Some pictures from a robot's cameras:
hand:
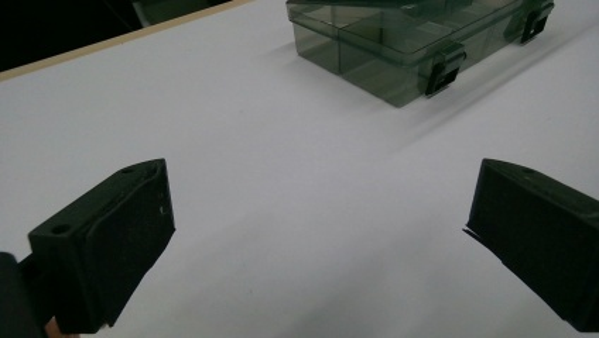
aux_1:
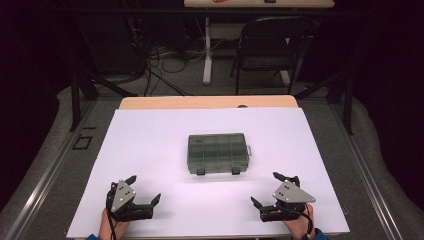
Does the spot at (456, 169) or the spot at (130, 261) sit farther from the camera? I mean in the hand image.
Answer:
the spot at (456, 169)
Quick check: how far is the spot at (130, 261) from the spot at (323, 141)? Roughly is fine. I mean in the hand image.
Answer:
approx. 151 mm
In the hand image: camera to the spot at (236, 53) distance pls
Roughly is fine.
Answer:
approx. 310 mm
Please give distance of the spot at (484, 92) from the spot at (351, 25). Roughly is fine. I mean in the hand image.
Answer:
approx. 110 mm
